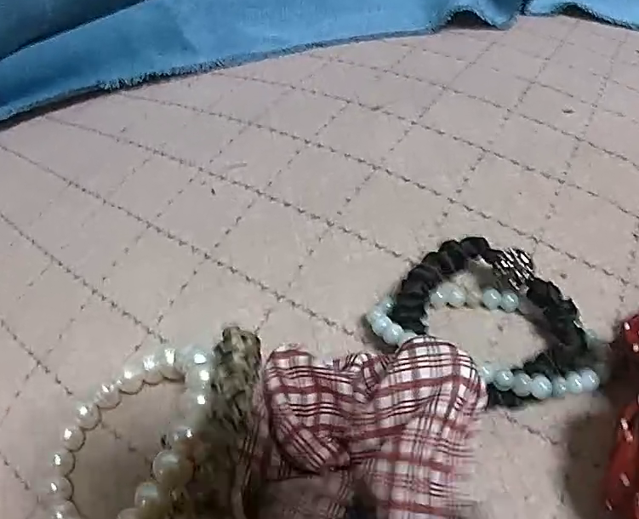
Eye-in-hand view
Comparing the point at column 16, row 355 and the point at column 131, row 214, the smaller distance from the camera belongs to the point at column 16, row 355.
The point at column 613, row 490 has a depth from the camera of 10.2 centimeters.
In the depth comparison of the point at column 426, row 380 and the point at column 354, row 154, the closer one is the point at column 426, row 380.
From the look of it, the point at column 332, row 397 is 11.4 centimeters from the camera.
From the point at column 332, row 397 to the point at column 354, row 154 it is 12.5 centimeters.
From the viewpoint of this photo, the point at column 378, row 457 is 10.3 centimeters away.
